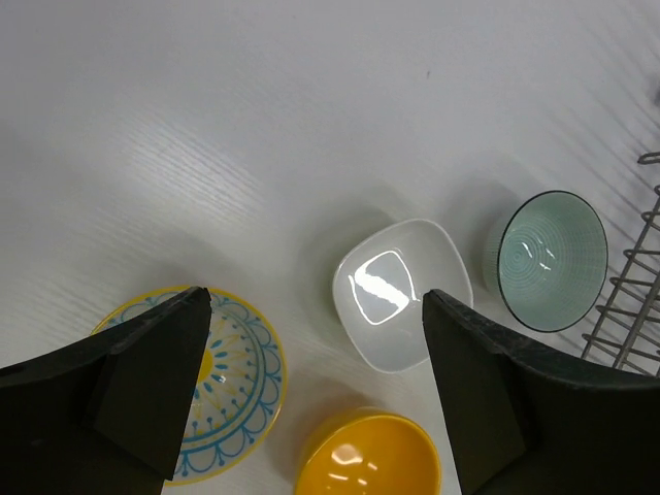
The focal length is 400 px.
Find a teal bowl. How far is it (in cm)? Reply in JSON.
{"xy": [547, 250], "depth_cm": 35.3}
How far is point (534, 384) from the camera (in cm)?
7.0
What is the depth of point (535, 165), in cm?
37.2
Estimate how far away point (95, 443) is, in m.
0.079
